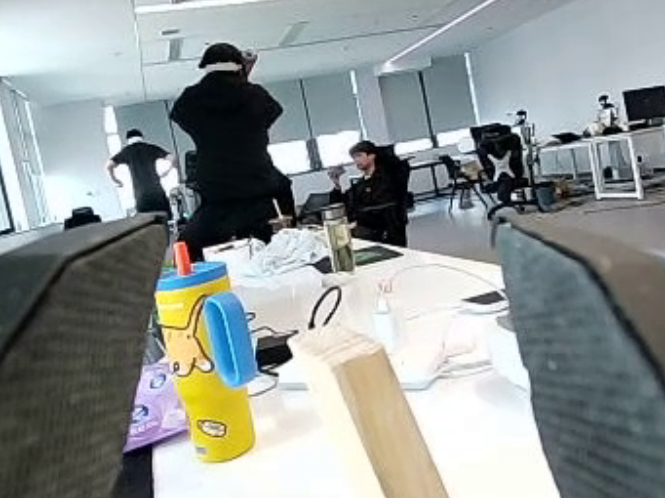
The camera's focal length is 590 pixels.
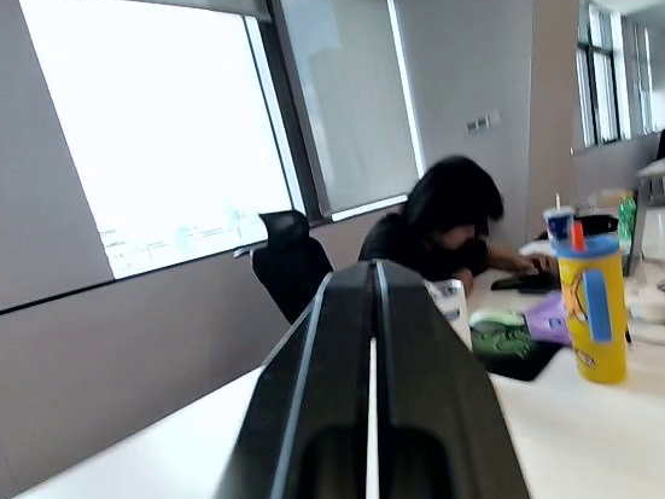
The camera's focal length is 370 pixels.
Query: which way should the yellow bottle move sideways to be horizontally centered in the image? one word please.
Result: left
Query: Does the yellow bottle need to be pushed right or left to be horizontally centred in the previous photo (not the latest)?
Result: right
